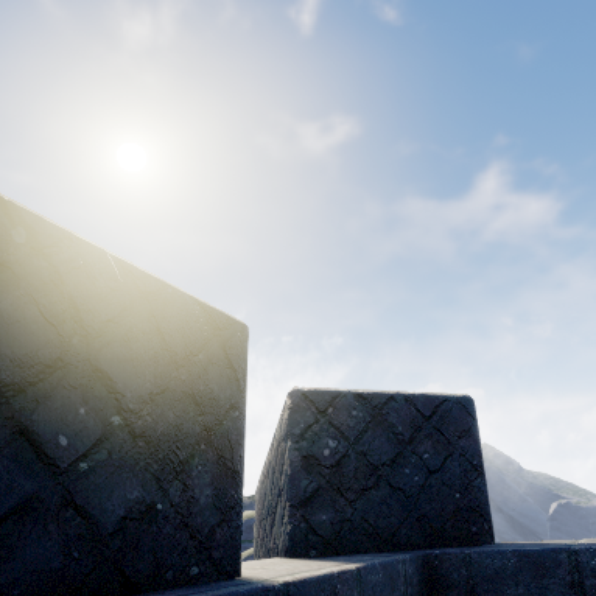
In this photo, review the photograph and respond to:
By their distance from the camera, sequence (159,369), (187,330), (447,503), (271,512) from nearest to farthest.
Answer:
(159,369)
(187,330)
(447,503)
(271,512)

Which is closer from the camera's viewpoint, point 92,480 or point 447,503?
point 92,480

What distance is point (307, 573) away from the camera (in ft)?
5.61

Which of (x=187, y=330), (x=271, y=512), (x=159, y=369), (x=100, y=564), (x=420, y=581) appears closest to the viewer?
(x=100, y=564)

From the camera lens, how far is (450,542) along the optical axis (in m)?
2.94

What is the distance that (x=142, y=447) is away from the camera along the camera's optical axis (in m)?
1.53

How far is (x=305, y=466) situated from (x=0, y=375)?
203cm

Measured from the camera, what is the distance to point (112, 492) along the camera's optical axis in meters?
1.41

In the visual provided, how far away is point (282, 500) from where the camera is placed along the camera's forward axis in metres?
3.01

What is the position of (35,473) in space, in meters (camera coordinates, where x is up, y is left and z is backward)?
(-0.43, 0.62, -1.25)

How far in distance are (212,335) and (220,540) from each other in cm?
73

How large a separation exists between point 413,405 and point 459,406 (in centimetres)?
36

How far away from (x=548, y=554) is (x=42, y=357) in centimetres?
237

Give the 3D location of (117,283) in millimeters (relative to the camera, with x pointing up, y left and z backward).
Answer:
(35, 544, -1610)

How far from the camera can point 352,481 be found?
2.97 m

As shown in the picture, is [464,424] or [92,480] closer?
[92,480]

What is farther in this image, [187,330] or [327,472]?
[327,472]

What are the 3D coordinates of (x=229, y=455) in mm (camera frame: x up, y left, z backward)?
(-589, 242, -1854)

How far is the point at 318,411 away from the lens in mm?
3108

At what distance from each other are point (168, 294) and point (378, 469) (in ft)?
6.26

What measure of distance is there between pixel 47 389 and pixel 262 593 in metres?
0.81

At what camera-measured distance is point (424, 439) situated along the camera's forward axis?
3.19 m

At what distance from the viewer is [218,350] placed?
195 centimetres
